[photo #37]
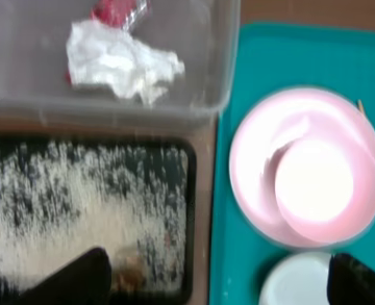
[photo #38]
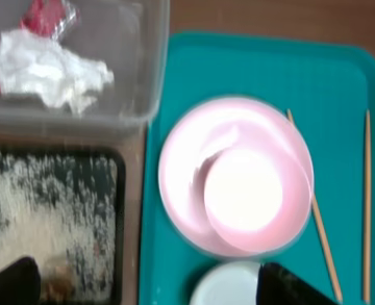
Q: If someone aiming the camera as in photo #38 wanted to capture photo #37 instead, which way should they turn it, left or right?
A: left
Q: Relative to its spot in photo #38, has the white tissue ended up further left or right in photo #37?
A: right
